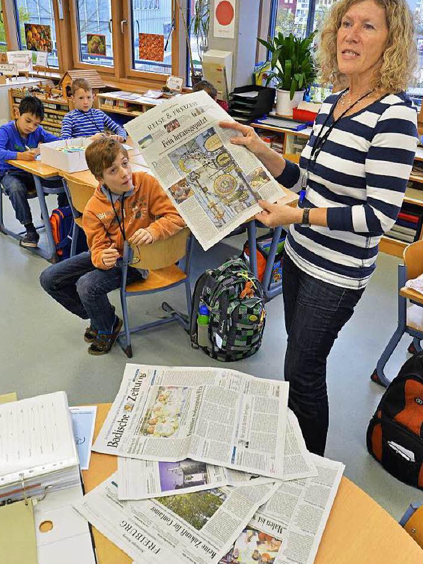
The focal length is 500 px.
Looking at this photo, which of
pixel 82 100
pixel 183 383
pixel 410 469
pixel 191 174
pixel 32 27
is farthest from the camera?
pixel 32 27

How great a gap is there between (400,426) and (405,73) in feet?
4.11

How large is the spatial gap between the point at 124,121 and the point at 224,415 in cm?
489

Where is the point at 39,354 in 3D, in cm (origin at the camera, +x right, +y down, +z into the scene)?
(-89, 38, 258)

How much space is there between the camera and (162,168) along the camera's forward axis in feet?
4.73

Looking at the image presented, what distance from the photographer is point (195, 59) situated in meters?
5.02

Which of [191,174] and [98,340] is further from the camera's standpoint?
[98,340]

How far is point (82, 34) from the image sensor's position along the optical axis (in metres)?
6.14

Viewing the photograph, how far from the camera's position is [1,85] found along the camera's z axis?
17.2 ft

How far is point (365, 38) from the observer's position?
1.19 metres

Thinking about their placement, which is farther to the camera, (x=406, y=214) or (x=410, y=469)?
(x=406, y=214)

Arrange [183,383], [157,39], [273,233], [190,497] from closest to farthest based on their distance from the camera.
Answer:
[190,497] < [183,383] < [273,233] < [157,39]

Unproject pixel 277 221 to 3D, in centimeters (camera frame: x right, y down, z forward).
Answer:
(18, -17, 138)

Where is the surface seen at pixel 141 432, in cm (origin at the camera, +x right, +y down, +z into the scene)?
(-16, 34, 111)

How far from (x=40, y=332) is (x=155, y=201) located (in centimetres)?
100

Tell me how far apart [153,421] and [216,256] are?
2604 millimetres

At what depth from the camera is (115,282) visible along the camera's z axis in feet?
7.95

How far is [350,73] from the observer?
1266 millimetres

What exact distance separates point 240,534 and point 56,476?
361mm

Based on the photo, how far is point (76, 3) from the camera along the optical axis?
19.8 ft

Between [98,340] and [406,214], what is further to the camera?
[406,214]

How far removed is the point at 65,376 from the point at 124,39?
14.8 ft

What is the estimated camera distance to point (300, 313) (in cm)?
147
